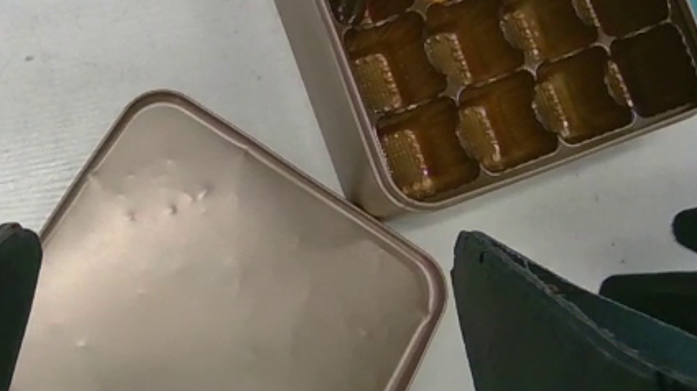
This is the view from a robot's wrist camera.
**Question:** Project the fingertip-to-lid seen at (237, 306) vector onto the approach axis: how long is it?
**Answer:** 83 millimeters

**Question:** From the jaws, how far left or right is the lid seen at (237, 306)?
**Answer:** left by 10 millimeters

